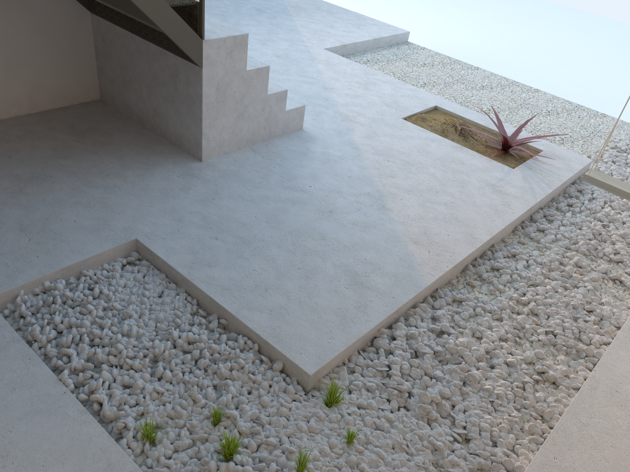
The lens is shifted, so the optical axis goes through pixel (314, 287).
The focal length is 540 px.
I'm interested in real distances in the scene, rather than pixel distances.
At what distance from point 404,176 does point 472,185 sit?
472 millimetres

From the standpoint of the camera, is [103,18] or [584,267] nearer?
[584,267]

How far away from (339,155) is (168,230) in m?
1.47

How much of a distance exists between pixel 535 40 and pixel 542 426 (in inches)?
405

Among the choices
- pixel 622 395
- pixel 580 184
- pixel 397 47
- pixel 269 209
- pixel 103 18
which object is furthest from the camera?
pixel 397 47

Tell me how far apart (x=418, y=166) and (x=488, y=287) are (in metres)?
1.17

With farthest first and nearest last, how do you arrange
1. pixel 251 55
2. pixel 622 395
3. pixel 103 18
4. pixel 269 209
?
pixel 251 55
pixel 103 18
pixel 269 209
pixel 622 395

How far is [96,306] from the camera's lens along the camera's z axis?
94.1 inches

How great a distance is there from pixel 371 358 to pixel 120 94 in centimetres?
264

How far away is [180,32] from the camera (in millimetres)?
2829

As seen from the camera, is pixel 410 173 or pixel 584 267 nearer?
pixel 584 267

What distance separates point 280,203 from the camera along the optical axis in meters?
3.17

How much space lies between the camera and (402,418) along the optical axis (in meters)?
2.18

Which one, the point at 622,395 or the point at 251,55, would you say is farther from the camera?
the point at 251,55

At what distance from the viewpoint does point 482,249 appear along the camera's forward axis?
125 inches

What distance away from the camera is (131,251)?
9.01 ft

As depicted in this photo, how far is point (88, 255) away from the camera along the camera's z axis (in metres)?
2.58

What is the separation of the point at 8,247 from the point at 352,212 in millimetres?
1797

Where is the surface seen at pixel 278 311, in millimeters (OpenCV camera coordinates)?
(-166, 109, 2457)

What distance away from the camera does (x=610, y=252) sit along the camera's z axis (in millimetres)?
3410

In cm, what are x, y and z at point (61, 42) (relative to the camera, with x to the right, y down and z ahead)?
(-165, -159, 352)

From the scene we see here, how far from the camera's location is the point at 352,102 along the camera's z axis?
4.56 m

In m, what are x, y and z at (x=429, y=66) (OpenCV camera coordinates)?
(1.27, -2.46, 6.02)
